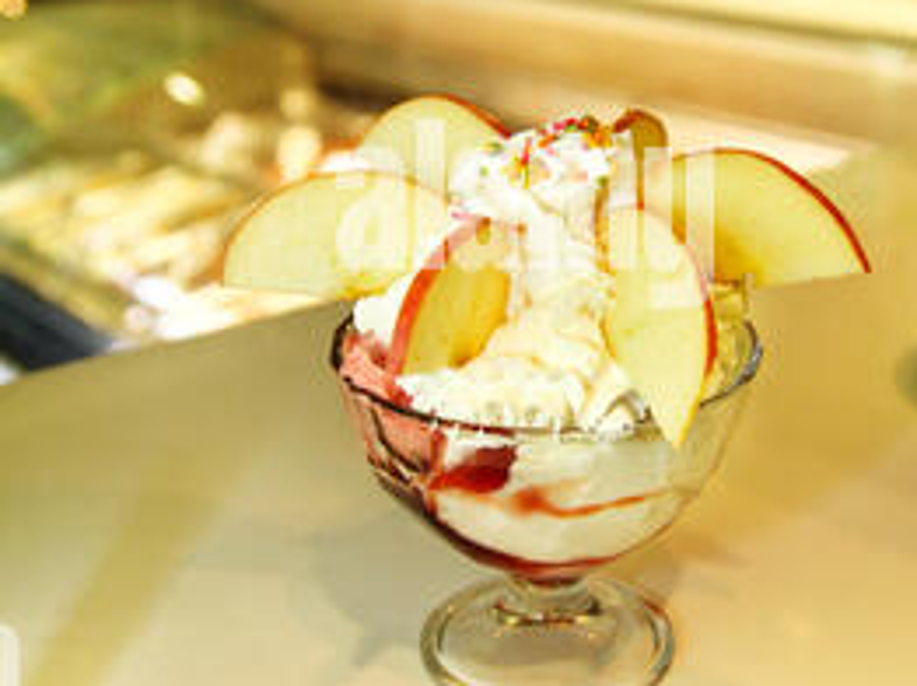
depth from camera for the pale apple slice @ (659, 316)
(Unit: millimeters) Leave out the unit. 638
What is the depth value of the glass dessert goblet in millimeters? Leave out the unit. 649
Depth to pixel (495, 463), please. (Unit: millimeters) Leave out the unit. 629
Compute the norm of the vector from the glass dessert goblet @ (544, 537) to the whipped cream @ (544, 288). (Unit: millimeters) Leave out the unit. 69
Is the camera more than 1400mm away from the whipped cream? Nope.
distance the pale apple slice @ (659, 316) and the dessert in glass @ (540, 358)
(Unit: millimeters) Leave out the unit. 34
Estimate depth: pixel (428, 369). (Unit: millimeters) Leave out the unit. 638
How far back from the lens is pixel (435, 610) in millimeters? Leave out the unit. 718
